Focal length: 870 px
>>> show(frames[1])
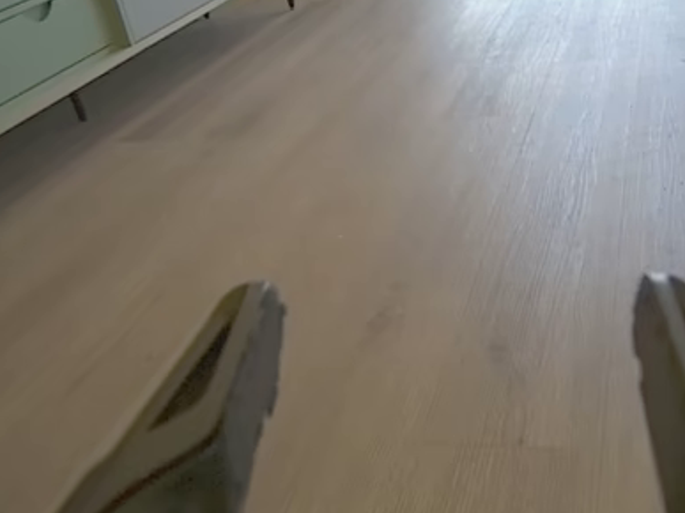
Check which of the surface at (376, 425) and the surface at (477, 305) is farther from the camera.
The surface at (477, 305)

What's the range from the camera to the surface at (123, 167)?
~1.739 meters

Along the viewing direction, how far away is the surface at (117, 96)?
~2.190 meters

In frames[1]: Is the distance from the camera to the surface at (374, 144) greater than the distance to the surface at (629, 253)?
Yes

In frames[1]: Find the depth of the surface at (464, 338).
~1.005 meters

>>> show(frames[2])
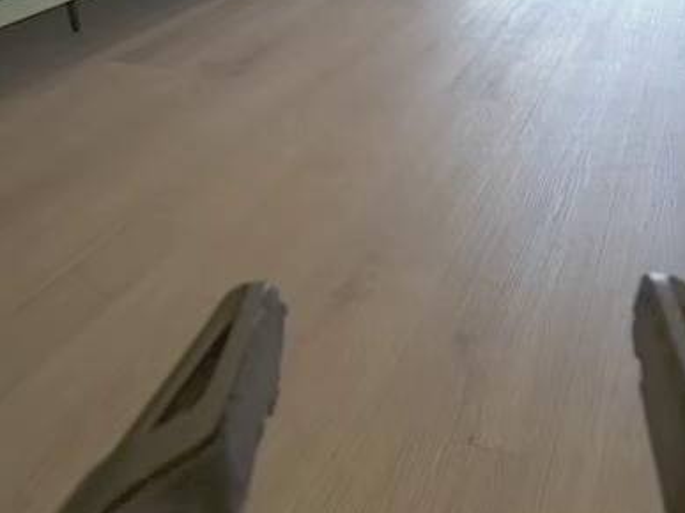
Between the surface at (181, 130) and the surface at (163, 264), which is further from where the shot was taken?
The surface at (181, 130)

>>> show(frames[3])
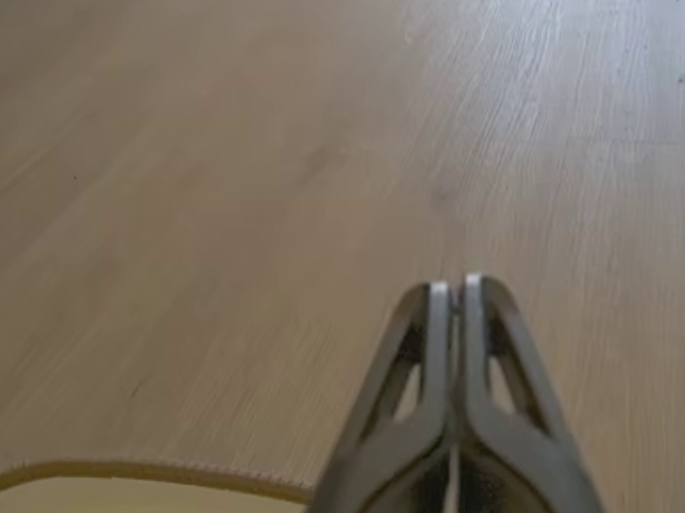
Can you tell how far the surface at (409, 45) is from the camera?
~1.231 meters

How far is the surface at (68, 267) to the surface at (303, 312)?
~0.264 meters

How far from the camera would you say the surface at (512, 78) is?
~1.119 meters

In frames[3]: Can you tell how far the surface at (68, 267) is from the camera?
~0.928 meters

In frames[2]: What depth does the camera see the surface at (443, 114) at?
~1.503 meters

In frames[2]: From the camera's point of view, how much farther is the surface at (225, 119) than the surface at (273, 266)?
~0.411 meters

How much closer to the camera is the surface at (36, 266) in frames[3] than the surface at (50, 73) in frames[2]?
0.830 meters

